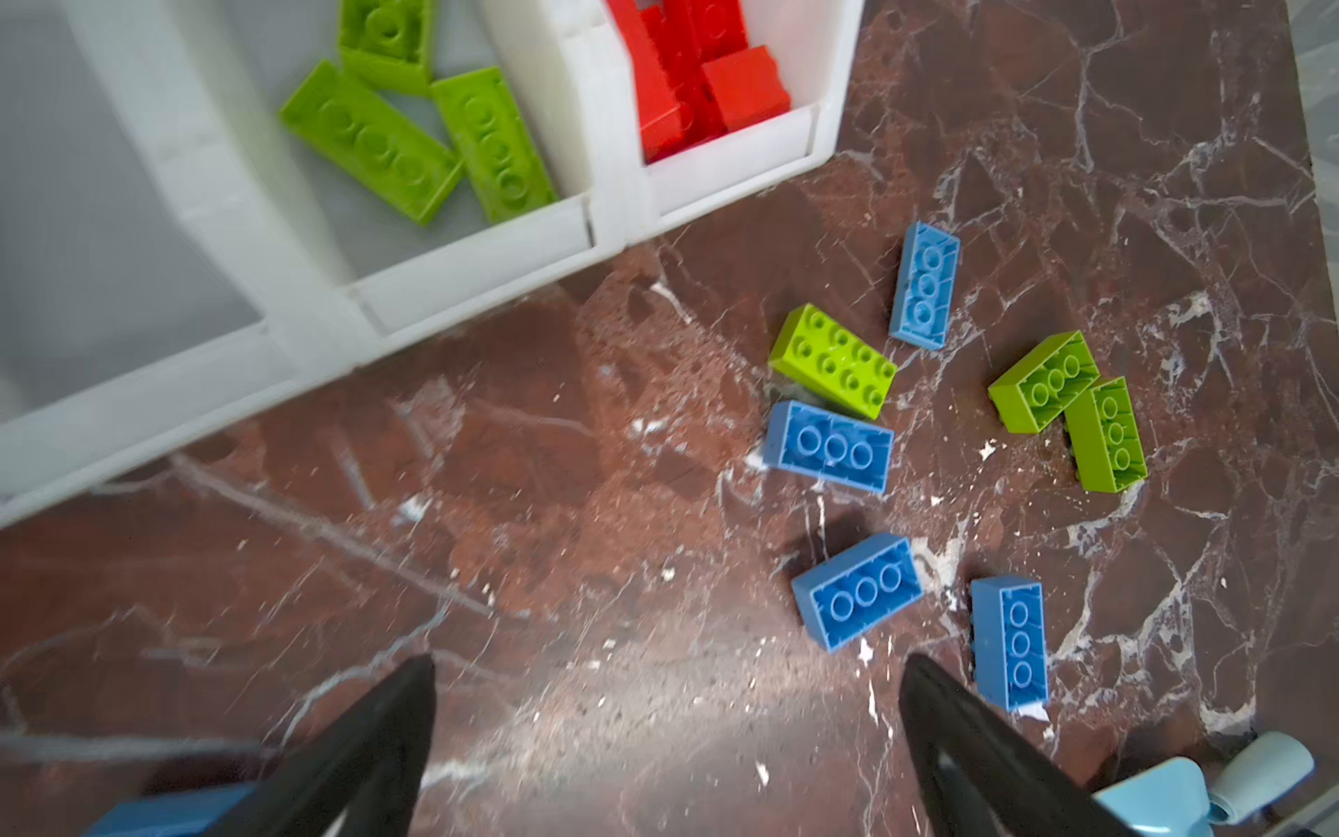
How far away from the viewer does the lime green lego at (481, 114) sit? About 21.1 centimeters.
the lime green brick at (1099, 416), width About 4.2 centimeters.
